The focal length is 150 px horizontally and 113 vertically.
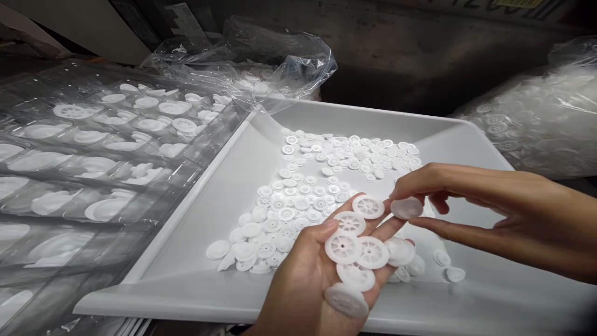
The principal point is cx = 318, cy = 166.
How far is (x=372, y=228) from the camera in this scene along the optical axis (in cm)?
13.2

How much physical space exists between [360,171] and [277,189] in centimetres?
18.2

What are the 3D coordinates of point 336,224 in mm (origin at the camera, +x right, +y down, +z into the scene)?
(14, 60, 117)

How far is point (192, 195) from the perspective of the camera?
18.7 cm

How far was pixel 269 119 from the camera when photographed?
34.3 centimetres

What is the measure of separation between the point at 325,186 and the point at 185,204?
0.209 metres

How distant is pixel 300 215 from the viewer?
25.0 cm

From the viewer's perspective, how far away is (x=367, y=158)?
353 mm

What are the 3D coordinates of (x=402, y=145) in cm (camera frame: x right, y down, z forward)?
(22.0, -7.6, 38.7)

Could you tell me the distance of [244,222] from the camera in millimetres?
228

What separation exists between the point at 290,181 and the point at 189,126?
0.634 ft

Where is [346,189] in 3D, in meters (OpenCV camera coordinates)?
(0.057, 0.057, 0.294)

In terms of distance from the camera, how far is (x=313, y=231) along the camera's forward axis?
0.107 meters

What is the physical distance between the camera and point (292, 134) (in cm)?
37.2

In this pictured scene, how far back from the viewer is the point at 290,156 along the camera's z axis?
33.2 centimetres
